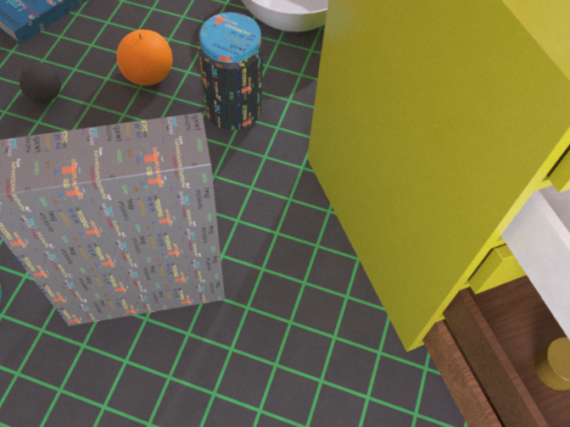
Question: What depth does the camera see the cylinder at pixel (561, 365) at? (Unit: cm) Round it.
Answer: Around 57 cm.

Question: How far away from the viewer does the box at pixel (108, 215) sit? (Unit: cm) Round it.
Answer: That's 51 cm.

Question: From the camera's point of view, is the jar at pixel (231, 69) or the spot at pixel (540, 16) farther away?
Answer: The farther one is the jar at pixel (231, 69).

